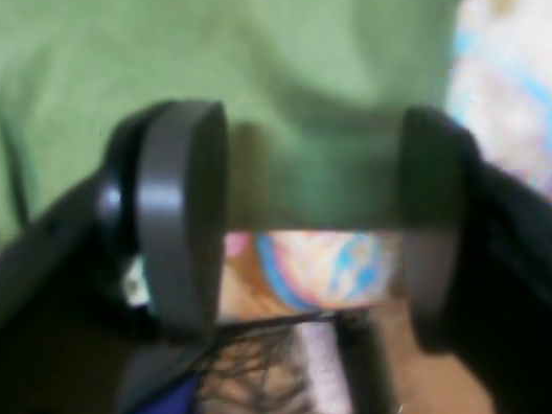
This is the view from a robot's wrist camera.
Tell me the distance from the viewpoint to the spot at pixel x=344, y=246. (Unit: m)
Its depth is about 0.15 metres.
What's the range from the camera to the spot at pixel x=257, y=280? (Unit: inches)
Roughly 7 inches.
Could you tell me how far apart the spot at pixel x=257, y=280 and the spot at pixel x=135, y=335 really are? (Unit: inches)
Close to 3 inches.
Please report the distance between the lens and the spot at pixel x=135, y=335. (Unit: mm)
About 100 millimetres.
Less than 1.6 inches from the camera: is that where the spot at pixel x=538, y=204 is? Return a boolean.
False
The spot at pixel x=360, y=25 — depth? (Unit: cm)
Close to 12 centimetres.
